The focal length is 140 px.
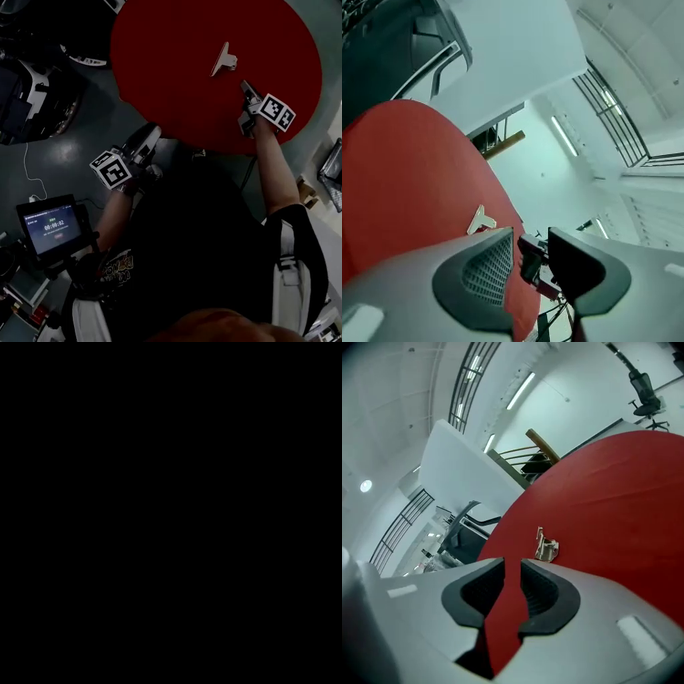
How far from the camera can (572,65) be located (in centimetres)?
108.6

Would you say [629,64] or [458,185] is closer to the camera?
[458,185]

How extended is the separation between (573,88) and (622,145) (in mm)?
1809

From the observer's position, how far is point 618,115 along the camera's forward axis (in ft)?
8.597

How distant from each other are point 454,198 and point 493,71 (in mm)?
1190

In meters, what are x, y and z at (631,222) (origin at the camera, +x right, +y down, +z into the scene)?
(2.743, 1.261, 2.453)

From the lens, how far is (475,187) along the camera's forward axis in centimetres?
66.2

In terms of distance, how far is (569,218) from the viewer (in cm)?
394.8

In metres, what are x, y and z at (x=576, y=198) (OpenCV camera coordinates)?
(1.912, 0.862, 3.906)

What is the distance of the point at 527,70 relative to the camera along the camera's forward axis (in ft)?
3.604

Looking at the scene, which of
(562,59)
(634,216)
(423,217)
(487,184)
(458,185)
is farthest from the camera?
(634,216)

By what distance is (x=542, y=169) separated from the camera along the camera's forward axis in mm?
4032

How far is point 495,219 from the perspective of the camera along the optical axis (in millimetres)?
648

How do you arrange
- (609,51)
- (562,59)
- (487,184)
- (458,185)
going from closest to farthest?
(458,185) → (487,184) → (562,59) → (609,51)

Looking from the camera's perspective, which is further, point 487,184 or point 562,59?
point 562,59

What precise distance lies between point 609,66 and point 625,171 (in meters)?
4.138

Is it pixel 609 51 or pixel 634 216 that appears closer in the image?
pixel 634 216

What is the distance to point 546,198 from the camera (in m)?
4.029

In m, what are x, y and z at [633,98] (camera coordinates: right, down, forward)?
(4.053, -2.455, 3.273)

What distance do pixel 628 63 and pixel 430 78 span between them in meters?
5.670

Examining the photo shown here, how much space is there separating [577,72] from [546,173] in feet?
10.283

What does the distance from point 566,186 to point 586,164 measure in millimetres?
924

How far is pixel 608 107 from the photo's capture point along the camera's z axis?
8.557 ft
